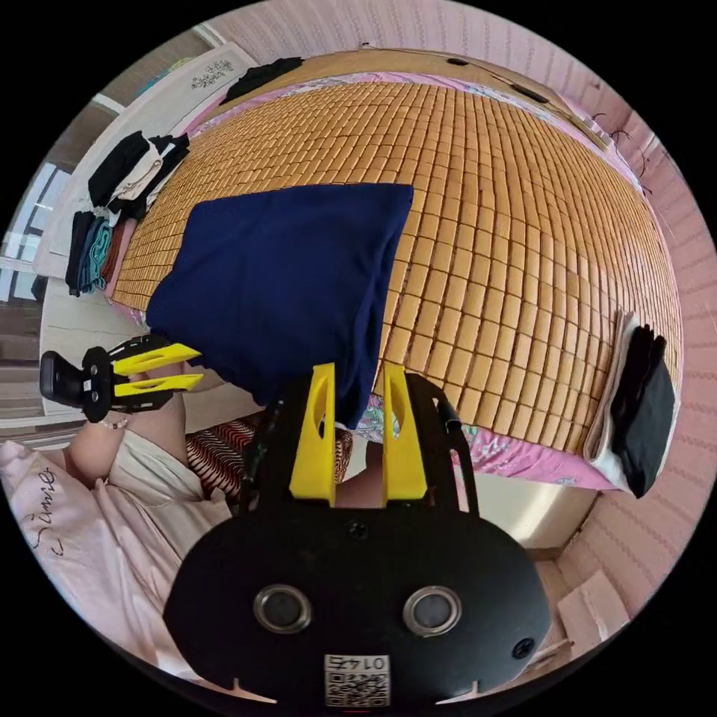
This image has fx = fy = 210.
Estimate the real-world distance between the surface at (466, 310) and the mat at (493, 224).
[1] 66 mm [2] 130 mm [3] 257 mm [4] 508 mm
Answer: [2] 130 mm
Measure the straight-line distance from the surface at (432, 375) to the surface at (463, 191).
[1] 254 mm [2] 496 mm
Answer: [1] 254 mm
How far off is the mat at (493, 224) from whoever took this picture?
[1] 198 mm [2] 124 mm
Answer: [1] 198 mm
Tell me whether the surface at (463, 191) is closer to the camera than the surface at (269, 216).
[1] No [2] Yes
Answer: [2] Yes
